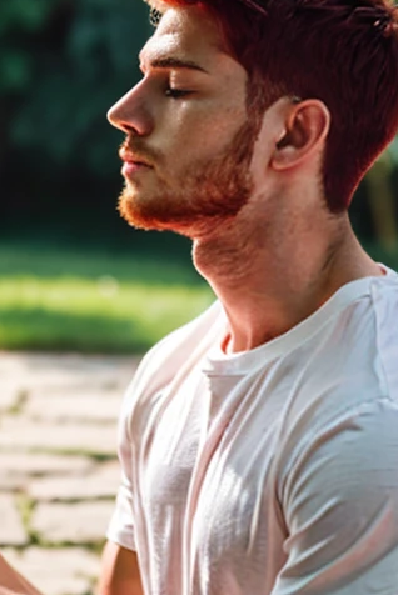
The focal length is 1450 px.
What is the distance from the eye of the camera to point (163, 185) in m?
1.95

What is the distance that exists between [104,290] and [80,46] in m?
4.78

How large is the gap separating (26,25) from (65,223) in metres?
2.58

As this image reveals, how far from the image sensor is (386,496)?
156cm

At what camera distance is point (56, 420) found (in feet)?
18.3

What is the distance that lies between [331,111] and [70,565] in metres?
2.30

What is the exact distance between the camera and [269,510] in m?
1.73

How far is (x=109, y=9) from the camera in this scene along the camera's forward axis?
45.3ft

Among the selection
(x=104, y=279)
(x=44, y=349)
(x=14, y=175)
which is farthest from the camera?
(x=14, y=175)

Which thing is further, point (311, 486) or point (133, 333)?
point (133, 333)

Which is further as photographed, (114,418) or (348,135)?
(114,418)

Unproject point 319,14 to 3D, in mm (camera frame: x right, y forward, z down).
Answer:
(152, 1839, -356)

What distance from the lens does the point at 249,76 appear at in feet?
6.22

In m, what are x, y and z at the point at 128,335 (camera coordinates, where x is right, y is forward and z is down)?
(-0.36, 7.42, 0.20)

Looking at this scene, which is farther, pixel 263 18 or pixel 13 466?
pixel 13 466

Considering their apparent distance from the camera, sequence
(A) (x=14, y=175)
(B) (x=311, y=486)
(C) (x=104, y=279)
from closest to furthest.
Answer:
1. (B) (x=311, y=486)
2. (C) (x=104, y=279)
3. (A) (x=14, y=175)

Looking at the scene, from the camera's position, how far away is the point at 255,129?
1.90 m

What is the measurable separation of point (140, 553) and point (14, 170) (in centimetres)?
1406

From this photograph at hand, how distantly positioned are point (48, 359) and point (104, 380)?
57 centimetres

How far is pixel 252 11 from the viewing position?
184 cm

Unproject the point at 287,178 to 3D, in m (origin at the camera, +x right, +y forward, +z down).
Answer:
(0.12, 1.91, -0.16)

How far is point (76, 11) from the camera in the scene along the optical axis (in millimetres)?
14722

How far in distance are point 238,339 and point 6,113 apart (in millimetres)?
13077
